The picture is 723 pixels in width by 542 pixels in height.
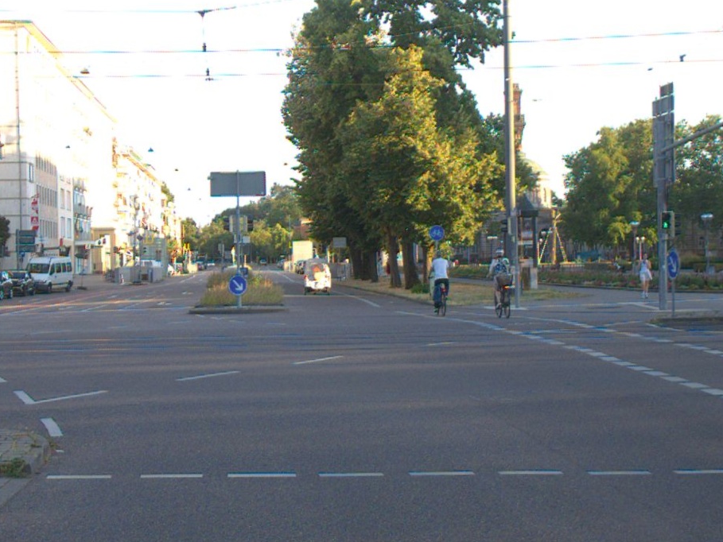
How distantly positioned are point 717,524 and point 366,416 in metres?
5.77

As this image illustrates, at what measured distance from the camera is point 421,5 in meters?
67.8

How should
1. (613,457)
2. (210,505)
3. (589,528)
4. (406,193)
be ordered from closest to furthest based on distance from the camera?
1. (589,528)
2. (210,505)
3. (613,457)
4. (406,193)

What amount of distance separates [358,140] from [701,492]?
183 ft

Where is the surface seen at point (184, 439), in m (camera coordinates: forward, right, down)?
(11.77, -1.63, 1.48)

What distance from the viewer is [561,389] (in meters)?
16.0

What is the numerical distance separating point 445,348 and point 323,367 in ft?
12.6

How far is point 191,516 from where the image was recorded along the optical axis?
26.8 ft

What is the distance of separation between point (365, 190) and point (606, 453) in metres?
54.2

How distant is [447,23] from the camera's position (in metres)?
66.3

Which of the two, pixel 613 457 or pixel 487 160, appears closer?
pixel 613 457

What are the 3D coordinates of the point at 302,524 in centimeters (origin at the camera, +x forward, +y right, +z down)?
(793, -36, 149)

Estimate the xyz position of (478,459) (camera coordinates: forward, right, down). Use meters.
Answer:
(10.67, 0.95, 1.48)

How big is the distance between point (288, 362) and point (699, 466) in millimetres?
9987

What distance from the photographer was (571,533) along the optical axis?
25.5ft

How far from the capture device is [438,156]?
57.0m

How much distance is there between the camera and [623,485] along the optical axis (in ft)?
31.2

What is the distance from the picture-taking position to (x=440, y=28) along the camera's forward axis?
67378mm

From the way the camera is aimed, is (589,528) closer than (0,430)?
Yes

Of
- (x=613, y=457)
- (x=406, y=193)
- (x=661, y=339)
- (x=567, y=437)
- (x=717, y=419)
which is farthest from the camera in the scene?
(x=406, y=193)

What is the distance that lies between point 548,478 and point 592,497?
2.54 ft

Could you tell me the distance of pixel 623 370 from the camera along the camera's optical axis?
18.2 m

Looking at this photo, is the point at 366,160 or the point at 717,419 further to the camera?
the point at 366,160
